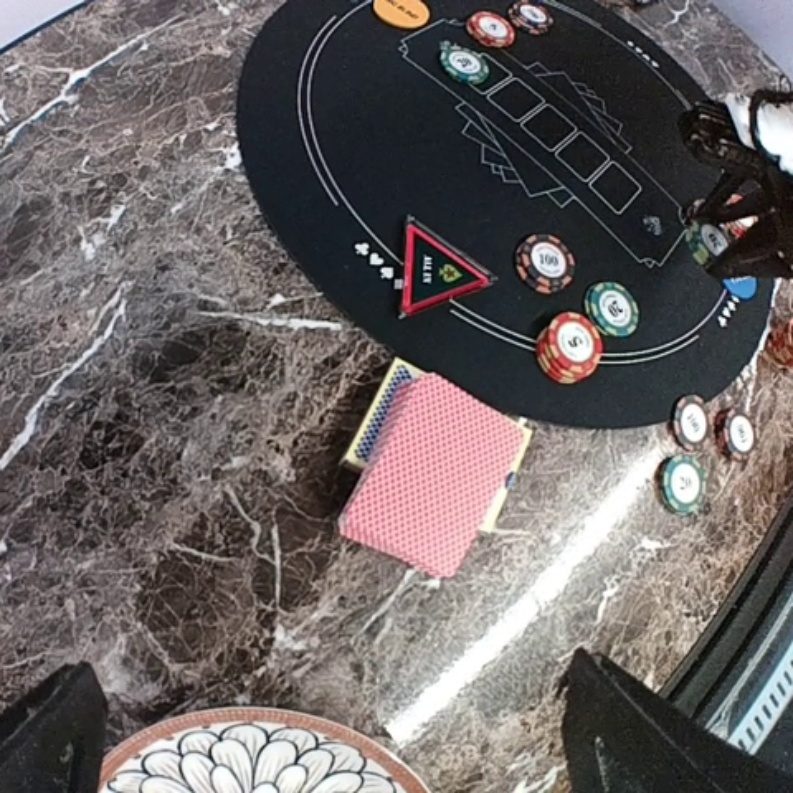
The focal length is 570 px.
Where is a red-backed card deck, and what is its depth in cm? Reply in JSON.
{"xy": [435, 471], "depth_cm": 28.2}
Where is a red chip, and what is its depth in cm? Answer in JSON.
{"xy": [569, 346], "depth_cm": 32.9}
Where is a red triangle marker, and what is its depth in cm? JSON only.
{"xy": [440, 270], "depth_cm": 34.2}
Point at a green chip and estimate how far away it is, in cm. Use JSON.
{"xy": [612, 306], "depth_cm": 34.7}
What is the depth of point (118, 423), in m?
0.310
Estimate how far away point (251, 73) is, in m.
0.377
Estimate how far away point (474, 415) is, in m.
0.291
